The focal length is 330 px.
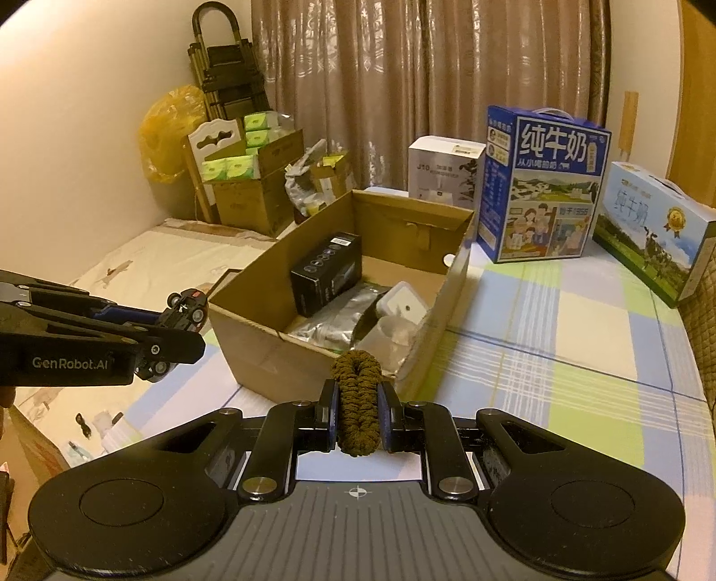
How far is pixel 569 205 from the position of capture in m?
0.510

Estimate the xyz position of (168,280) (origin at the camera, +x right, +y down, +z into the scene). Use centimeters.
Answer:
(-71.2, -10.8, 111.0)

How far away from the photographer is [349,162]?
1282 millimetres

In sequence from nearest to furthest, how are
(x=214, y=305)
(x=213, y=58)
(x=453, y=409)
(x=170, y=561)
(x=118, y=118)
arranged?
(x=170, y=561)
(x=214, y=305)
(x=453, y=409)
(x=118, y=118)
(x=213, y=58)

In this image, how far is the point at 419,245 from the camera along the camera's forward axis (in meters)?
0.546

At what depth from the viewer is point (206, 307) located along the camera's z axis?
19.0cm

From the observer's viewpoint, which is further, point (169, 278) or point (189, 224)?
point (189, 224)

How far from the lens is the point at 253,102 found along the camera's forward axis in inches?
67.14

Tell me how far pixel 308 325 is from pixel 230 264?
0.861 meters

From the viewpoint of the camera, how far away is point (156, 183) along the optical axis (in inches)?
56.05

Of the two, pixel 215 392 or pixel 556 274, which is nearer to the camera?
pixel 215 392

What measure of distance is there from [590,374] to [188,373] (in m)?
0.561

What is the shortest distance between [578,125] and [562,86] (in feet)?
3.441

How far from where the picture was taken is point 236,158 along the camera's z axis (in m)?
1.127

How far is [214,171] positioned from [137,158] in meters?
0.566

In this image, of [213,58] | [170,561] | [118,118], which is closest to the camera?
[170,561]

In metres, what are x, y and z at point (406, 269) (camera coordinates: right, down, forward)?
(0.085, -0.070, 0.579)

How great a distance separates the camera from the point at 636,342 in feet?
1.335

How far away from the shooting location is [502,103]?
124.8 centimetres

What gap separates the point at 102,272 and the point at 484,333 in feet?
5.144

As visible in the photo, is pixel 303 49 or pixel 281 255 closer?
pixel 281 255

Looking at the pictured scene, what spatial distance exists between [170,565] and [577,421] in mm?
431

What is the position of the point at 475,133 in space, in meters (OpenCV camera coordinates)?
(0.565, -0.842, 1.373)
